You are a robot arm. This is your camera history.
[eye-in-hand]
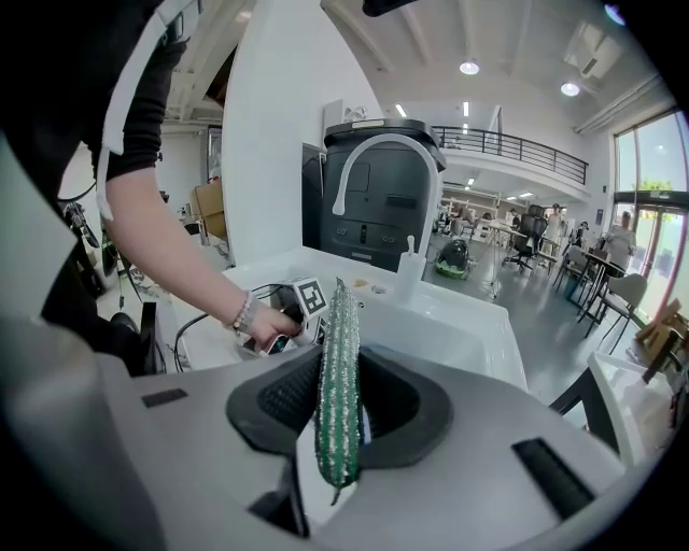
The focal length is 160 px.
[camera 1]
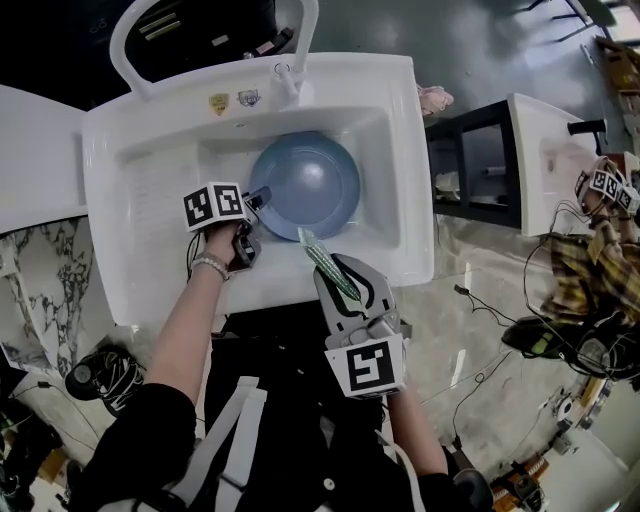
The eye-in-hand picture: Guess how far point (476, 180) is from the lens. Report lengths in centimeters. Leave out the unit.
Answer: 407.2
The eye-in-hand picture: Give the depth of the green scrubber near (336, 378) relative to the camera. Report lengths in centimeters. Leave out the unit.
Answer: 7.7
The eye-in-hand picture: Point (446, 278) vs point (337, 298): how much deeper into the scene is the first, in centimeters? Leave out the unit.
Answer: 161.2
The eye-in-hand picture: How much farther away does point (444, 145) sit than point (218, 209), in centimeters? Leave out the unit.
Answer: 287.6
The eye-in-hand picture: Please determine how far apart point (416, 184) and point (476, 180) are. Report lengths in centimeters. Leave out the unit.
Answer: 596.7
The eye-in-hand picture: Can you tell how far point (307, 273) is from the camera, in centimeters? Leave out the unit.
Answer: 50.1
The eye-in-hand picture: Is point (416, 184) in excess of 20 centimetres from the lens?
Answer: Yep
